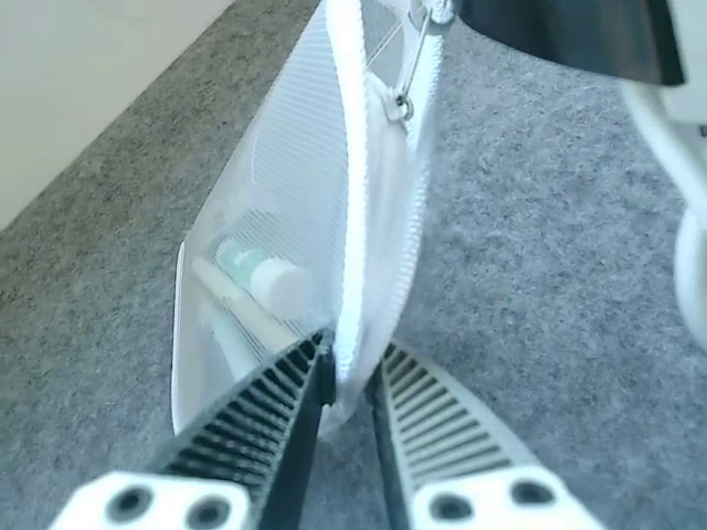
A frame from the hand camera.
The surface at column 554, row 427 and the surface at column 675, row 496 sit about 0.049 m from each other.
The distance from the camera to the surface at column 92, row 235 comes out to 0.349 m.
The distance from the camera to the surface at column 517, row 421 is 0.221 m.
